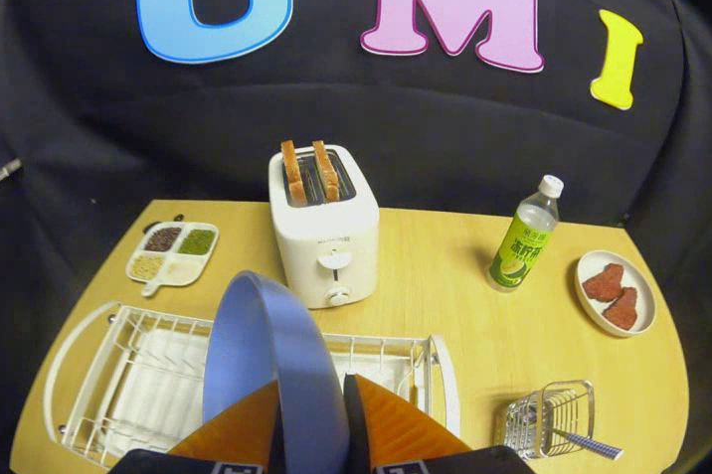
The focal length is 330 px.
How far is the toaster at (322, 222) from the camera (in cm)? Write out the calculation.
True size ≈ 11.6 cm
Edge pixels: (273, 228), (379, 217)
Apparent size = √((379 − 273)² + (228 − 217)²) = 107 px
Distance = focal length × true size / apparent size = 330 × 11.6 / 107 = 35.8 cm
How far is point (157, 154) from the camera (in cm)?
61.2
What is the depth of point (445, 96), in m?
0.48
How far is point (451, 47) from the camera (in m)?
0.41
